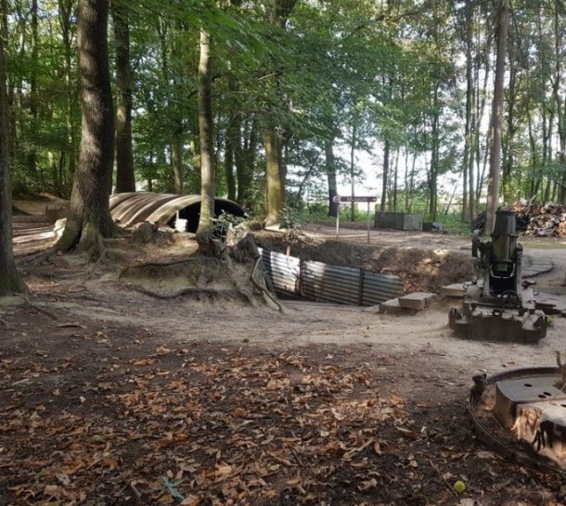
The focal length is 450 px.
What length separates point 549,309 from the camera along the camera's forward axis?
7637mm

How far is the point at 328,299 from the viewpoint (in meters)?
12.3

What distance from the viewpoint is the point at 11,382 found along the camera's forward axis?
3781 millimetres

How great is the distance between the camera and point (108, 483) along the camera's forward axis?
243 centimetres

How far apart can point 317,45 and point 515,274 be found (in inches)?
294

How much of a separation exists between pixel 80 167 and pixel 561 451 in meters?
9.51

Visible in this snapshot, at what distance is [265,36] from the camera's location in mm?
7305

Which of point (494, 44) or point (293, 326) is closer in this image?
point (293, 326)

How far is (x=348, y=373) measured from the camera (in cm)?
402

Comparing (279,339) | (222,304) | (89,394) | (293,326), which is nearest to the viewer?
(89,394)

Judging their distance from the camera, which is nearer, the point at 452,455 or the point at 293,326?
the point at 452,455

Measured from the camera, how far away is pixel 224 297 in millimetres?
8703

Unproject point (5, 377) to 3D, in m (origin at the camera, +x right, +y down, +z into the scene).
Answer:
(-2.37, 1.06, 3.86)

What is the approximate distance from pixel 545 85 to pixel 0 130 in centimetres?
2783

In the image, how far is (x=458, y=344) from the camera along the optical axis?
5672mm

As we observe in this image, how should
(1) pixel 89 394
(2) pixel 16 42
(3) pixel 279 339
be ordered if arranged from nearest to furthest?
(1) pixel 89 394 < (3) pixel 279 339 < (2) pixel 16 42

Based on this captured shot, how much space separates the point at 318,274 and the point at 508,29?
9612 mm

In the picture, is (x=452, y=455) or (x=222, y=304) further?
(x=222, y=304)

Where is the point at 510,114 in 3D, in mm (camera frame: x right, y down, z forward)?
(13553, -8253, 26969)

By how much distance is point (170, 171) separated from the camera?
24.3m

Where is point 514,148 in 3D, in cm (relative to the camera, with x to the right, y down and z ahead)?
(1386, -625, 2714)

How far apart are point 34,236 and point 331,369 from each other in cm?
1012

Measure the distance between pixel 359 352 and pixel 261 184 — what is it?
57.7 ft
